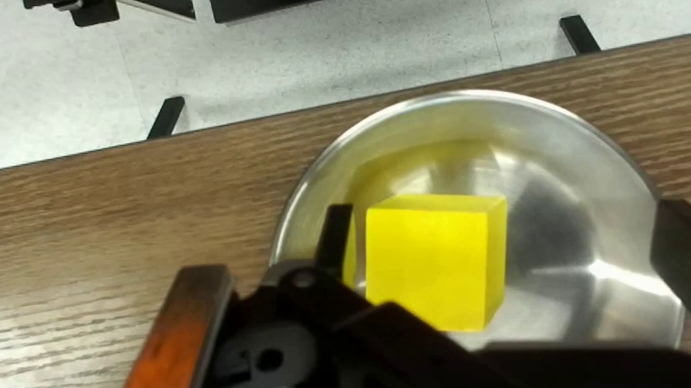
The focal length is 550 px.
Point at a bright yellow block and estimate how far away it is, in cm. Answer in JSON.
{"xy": [436, 235], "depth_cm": 17.5}
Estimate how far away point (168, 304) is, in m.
0.106
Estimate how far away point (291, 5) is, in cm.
86.5
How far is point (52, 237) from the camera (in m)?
0.218
